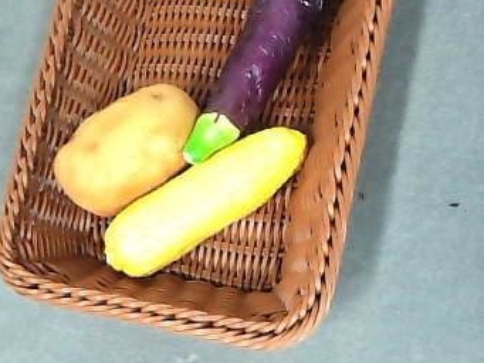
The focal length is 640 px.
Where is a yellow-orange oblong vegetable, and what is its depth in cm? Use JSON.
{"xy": [205, 199], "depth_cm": 35.7}
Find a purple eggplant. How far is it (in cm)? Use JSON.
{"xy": [276, 24], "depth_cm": 36.2}
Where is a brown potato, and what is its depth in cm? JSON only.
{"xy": [127, 146], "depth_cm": 35.1}
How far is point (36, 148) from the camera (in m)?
0.372
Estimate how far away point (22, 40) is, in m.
0.457
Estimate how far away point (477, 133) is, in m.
0.384
